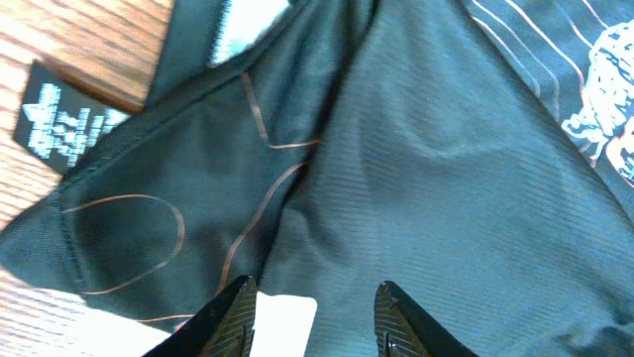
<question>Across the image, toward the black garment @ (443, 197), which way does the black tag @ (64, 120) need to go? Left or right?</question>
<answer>right</answer>
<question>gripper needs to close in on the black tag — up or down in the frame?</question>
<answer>up</answer>
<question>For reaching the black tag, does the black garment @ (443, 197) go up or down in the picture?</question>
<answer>up</answer>
